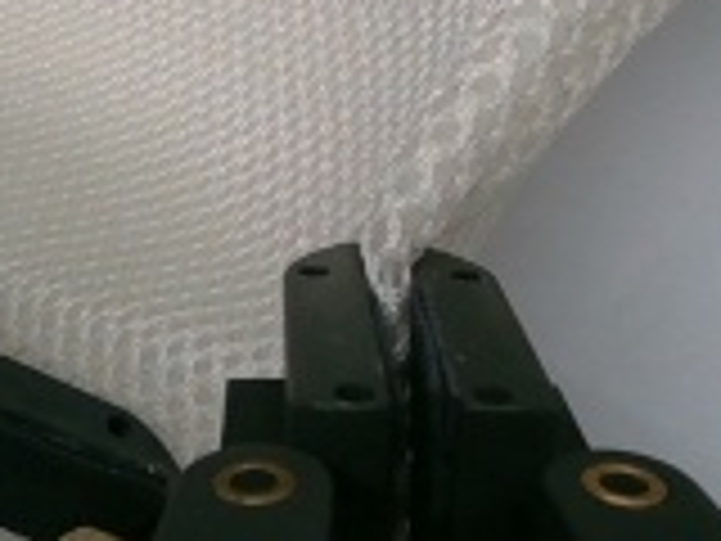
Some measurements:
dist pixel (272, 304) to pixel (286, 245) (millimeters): 12
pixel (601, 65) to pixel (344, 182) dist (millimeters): 44
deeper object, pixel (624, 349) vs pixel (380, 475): pixel (624, 349)
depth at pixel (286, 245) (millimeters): 146
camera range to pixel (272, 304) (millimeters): 137
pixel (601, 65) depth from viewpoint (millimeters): 124
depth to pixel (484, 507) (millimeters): 76
